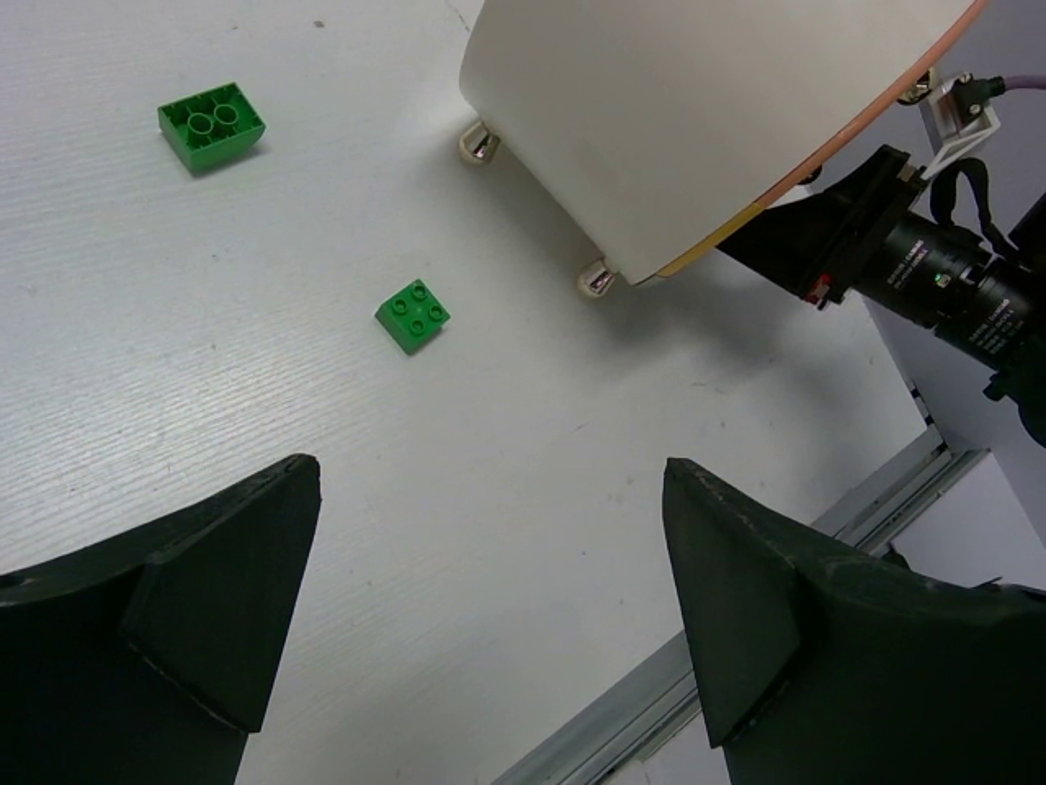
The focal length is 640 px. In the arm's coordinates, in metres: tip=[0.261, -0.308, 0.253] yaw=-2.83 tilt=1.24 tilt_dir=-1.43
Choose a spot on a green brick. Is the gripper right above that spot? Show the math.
Green brick: at (213, 126)
Going straight down, the gripper lands at: (313, 547)
Gap right in the image ≈ -0.084 m
Gap up in the image ≈ 0.230 m
Image right, in the arm's axes = (cos(yaw), sin(yaw)) = (cos(-2.83), sin(-2.83)) = (-0.952, -0.307)
Image up, in the arm's axes = (-sin(yaw), cos(yaw)) = (0.307, -0.952)
Move = gap right × image right + gap up × image up = -0.084 × (-0.952, -0.307) + 0.230 × (0.307, -0.952) = (0.151, -0.193) m
New position = tip + move = (0.261, -0.308) + (0.151, -0.193) = (0.412, -0.501) m
Distance to move = √(0.151² + (-0.193)²) = 0.245 m
Lined up (within 0.02 m)? 0.245 ≥ 0.02, so no
